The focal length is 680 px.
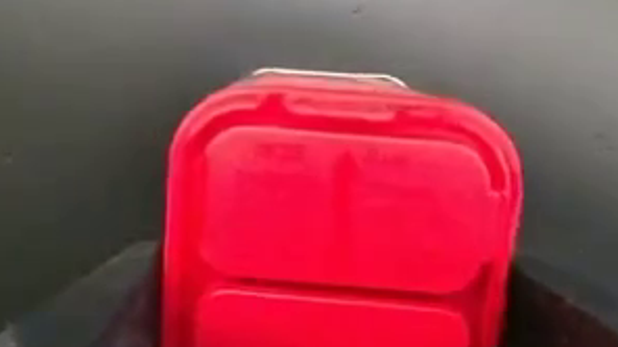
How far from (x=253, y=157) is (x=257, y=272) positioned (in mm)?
15

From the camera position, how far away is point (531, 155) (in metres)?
0.167

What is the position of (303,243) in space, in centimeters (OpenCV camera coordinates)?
(-0.1, 0.9, 8.9)

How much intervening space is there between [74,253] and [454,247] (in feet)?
0.378

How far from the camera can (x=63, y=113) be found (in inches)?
6.51

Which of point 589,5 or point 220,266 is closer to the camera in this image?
point 220,266

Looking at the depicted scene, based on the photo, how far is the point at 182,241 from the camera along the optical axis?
9.1 centimetres

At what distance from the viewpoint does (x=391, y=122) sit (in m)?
0.088

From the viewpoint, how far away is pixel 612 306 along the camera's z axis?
0.278ft

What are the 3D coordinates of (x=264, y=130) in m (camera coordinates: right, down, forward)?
(-0.006, -0.006, 0.087)

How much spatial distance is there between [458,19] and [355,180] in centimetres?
8.7

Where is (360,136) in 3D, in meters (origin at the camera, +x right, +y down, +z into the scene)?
(0.006, -0.005, 0.088)

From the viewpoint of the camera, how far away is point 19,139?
0.547 ft

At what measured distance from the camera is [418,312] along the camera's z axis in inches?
3.56

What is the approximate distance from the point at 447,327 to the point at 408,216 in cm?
1.6

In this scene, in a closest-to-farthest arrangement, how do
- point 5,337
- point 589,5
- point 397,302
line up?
1. point 5,337
2. point 397,302
3. point 589,5

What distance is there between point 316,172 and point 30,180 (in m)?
0.108

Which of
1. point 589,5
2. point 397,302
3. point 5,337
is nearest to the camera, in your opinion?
point 5,337

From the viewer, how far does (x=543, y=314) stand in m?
0.090

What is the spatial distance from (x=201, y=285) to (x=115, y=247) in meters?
0.089

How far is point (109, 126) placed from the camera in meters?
0.166

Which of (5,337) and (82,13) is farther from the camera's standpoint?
(82,13)
